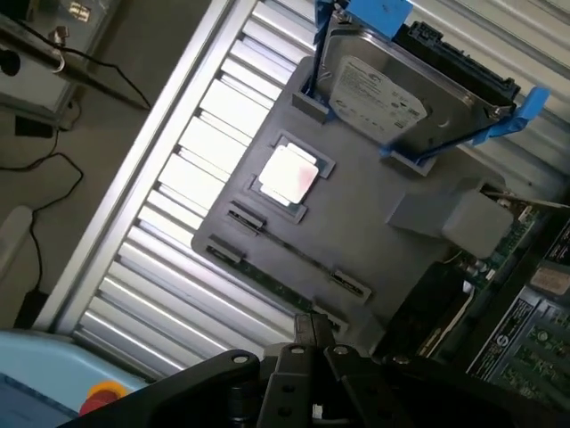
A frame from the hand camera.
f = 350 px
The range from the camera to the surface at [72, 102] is 1.15m.
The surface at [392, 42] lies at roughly 0.17m from the camera.
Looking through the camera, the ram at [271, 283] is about 0.31m away.
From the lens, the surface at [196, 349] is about 0.34m away.
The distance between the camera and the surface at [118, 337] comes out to 0.34m.
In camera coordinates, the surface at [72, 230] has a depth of 1.21m.
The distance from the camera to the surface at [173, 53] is 1.13m.
